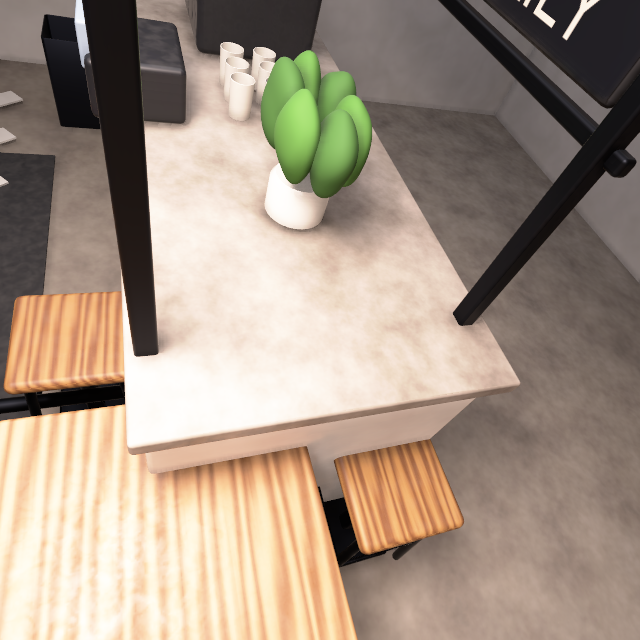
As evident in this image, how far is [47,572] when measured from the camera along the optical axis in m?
0.910

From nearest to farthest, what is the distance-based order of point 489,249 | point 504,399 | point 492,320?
1. point 504,399
2. point 492,320
3. point 489,249

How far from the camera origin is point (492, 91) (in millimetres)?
4593

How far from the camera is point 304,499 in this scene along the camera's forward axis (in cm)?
112.4

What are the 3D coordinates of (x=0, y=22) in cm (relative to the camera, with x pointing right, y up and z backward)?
(-221.3, 206.0, -306.6)

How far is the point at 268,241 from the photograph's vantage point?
4.052ft

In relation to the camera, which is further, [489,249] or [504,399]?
[489,249]

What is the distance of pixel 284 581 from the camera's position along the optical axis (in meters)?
1.004

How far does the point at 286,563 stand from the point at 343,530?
872 mm

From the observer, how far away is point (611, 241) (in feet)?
12.257

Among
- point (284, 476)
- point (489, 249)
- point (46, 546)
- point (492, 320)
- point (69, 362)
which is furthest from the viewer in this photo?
point (489, 249)

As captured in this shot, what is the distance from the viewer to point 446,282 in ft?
4.323

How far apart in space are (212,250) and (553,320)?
2635 millimetres

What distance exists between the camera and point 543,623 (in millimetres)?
1830

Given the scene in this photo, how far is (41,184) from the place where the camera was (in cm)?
257.7

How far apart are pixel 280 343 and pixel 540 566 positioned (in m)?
1.762

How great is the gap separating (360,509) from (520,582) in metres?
1.115

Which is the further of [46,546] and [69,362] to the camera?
[69,362]

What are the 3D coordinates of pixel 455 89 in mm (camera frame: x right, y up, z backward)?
(1364, 2320, -4456)

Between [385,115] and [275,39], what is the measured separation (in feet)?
8.723

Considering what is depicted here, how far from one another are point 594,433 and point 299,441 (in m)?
2.115

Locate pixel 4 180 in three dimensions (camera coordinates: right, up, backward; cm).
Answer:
(-178.8, 79.1, -251.0)

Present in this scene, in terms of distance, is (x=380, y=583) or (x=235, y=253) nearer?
(x=235, y=253)
